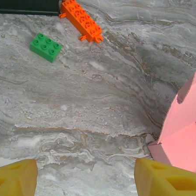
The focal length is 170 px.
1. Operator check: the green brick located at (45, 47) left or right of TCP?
left
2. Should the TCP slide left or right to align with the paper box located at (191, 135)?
right
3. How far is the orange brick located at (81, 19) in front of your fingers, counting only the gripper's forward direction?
around 32.0 cm
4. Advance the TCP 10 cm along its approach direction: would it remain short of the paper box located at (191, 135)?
yes
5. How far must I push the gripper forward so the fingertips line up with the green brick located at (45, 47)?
around 25.0 cm
